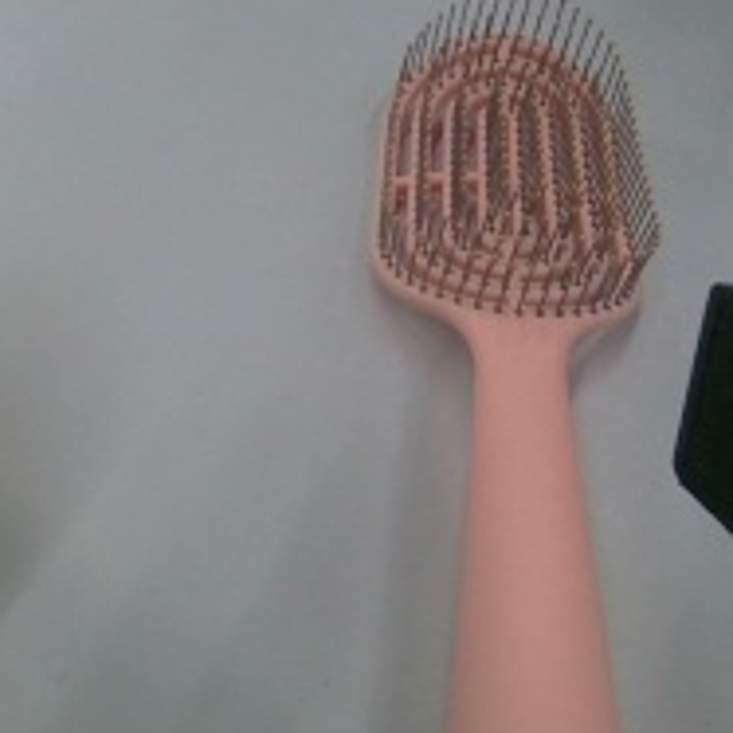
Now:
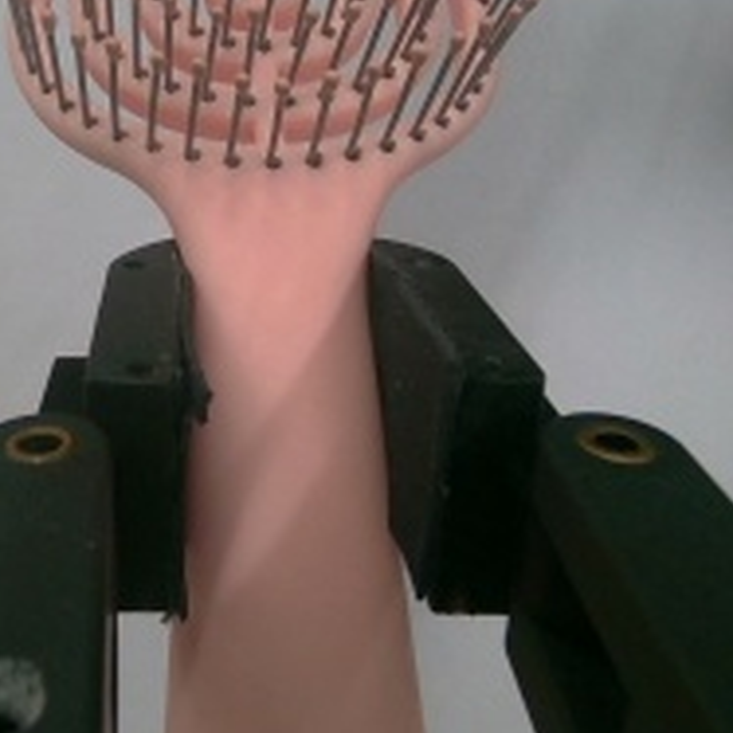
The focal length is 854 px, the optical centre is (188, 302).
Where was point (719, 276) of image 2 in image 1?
out of view
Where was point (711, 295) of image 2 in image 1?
out of view
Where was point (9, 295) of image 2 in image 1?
[155, 380]
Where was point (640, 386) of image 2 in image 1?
out of view
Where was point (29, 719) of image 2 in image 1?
on the gripper
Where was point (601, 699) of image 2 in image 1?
on the gripper
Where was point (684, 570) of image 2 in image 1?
on the gripper
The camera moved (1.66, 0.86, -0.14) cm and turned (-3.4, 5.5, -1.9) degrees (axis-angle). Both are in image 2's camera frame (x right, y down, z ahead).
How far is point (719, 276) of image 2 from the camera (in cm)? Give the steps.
In image 1: out of view, so can't triangulate
Depth by eye ≈ 23.1 cm
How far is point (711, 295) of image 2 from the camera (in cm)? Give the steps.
In image 1: out of view, so can't triangulate
Depth by eye ≈ 22.7 cm
